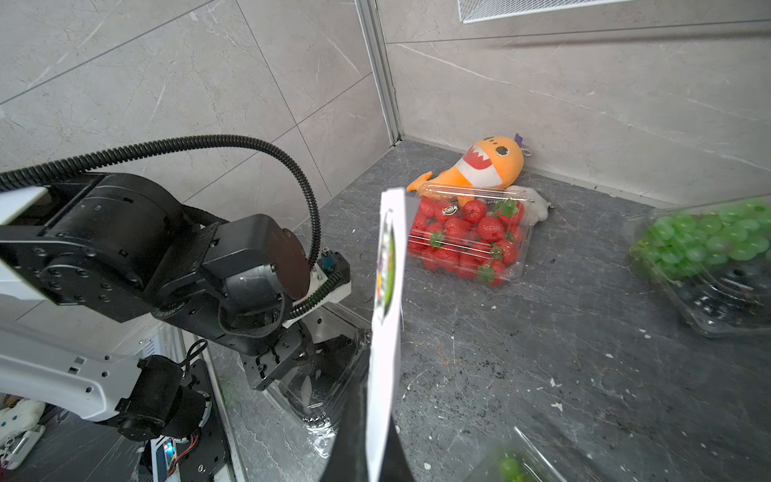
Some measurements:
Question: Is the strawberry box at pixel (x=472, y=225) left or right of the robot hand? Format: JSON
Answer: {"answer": "right"}

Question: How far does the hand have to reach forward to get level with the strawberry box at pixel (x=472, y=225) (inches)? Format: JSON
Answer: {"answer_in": 14.2}

